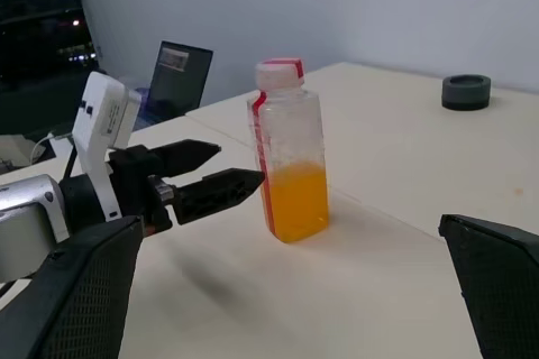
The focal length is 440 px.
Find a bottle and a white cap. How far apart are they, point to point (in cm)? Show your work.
Bottle: pixel (284, 113), depth ≈ 36.2 cm
White cap: pixel (277, 74), depth ≈ 35.6 cm
Offset across the image ≈ 3.1 cm
Depth offset = 36.2 - 35.6 = 0.6 cm
Distance = √(offset across the image² + depth offset²) = √(3.1² + 0.6²) = 3.2 cm
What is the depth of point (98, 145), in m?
0.279
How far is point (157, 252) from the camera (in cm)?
42.4
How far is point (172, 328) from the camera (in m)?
0.331
